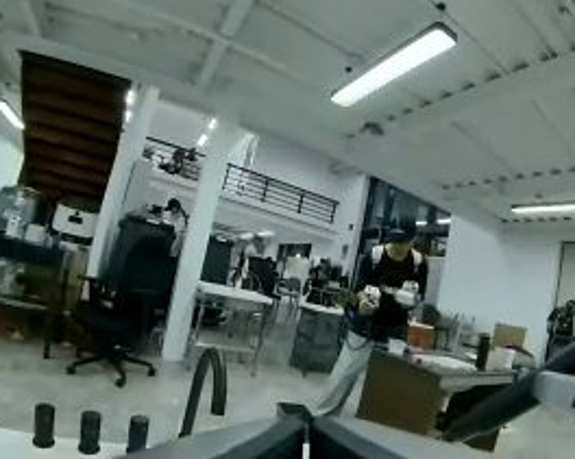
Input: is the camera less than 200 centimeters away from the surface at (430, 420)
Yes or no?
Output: yes
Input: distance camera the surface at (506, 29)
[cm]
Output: 182.1
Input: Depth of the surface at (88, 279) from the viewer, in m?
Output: 2.430
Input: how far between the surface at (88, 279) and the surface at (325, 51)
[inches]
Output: 107.4
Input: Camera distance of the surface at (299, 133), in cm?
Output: 387.0
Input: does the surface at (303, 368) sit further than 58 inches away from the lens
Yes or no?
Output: yes
